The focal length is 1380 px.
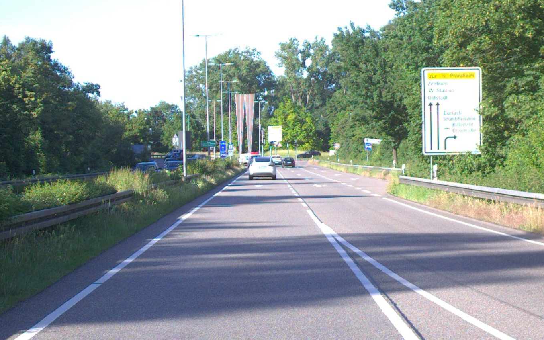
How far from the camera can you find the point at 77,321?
13349 millimetres

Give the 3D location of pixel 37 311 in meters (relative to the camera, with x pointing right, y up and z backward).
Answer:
(-2.43, -1.46, -14.26)

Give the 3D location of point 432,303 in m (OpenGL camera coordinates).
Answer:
(1.79, -1.48, -15.31)

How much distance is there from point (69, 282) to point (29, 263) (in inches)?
21.7

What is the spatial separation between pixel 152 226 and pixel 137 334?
60.3ft

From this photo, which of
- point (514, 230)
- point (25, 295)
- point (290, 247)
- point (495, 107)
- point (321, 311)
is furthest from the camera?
point (495, 107)

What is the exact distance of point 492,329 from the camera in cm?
1293

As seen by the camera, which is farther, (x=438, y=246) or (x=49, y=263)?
(x=438, y=246)

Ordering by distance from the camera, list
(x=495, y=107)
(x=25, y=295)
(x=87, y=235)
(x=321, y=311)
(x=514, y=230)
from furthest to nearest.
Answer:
(x=495, y=107), (x=514, y=230), (x=87, y=235), (x=25, y=295), (x=321, y=311)

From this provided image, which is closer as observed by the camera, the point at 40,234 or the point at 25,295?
the point at 25,295

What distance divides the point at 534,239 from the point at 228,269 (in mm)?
9763

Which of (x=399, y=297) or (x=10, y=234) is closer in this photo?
(x=399, y=297)

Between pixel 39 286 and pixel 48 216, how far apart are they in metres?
5.94

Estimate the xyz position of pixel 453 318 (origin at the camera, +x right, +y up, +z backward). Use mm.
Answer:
(1827, -1484, -13861)

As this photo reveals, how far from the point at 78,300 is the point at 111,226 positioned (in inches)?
452

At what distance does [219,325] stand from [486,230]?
59.0 feet

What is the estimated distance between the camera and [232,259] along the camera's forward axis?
21.8 meters

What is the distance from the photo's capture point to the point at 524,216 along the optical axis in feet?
101

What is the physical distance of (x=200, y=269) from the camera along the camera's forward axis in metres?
19.4

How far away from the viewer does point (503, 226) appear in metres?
32.1

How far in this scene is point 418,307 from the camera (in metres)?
14.9

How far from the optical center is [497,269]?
19.9 m

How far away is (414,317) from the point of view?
13995mm
